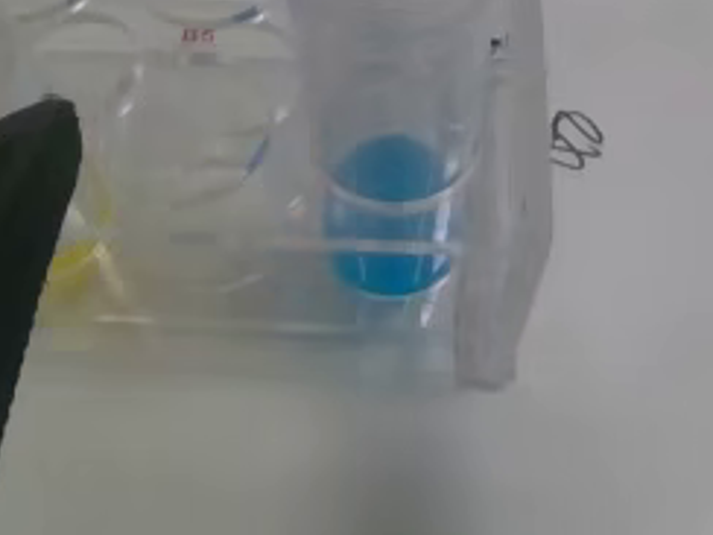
Query: Pixel (80, 244) — depth?
A: 20 centimeters B: 35 centimeters
Result: A
Query: Checking: how far is pixel (296, 480) from my camera right now?
A: 12 centimeters B: 21 centimeters C: 37 centimeters
Result: B
Query: Less than 9.4 centimeters from the camera: is that where pixel (100, 343) is?
A: No B: Yes
Result: A
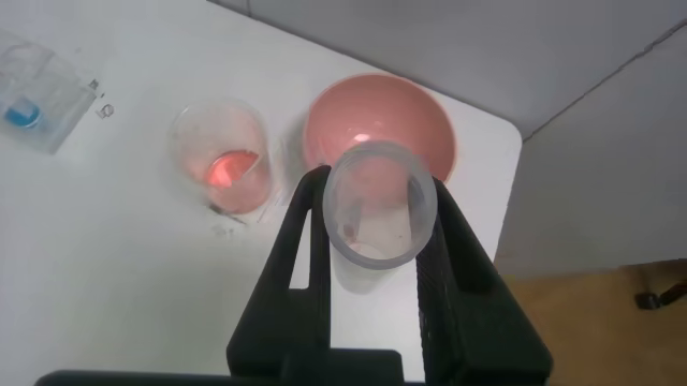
Query: Pixel (520, 197) — depth?
A: 61 centimeters B: 34 centimeters C: 19 centimeters D: 108 centimeters
Result: A
Query: Checking: how far is pixel (588, 85) from my camera right now?
A: 83 centimeters B: 54 centimeters C: 126 centimeters D: 36 centimeters
Result: D
Query: Less than 24 centimeters from the camera: is that where pixel (530, 196) is?
A: Yes B: No
Result: B
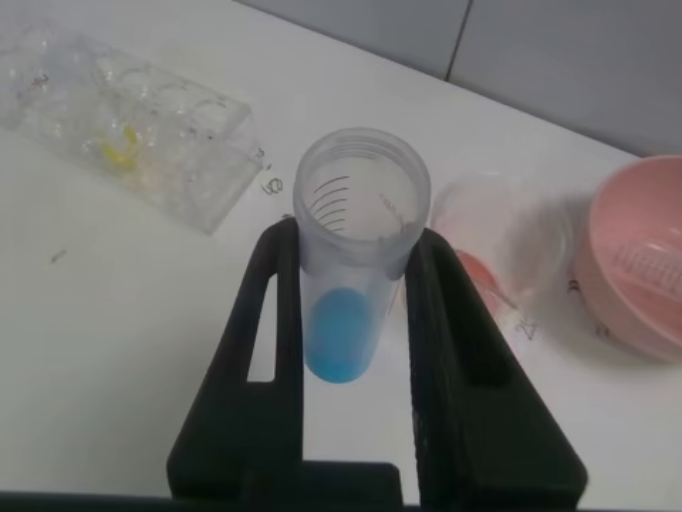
Query: Pixel (647, 117) — depth?
A: 40 centimeters B: 25 centimeters C: 63 centimeters
Result: A
Query: Checking: how far is the container near (509, 233) from my camera right now?
A: 39 centimeters B: 20 centimeters
Result: A
Query: Less than 20 centimeters from the camera: is that where the pink bowl near (678, 192) is?
A: Yes B: No
Result: B
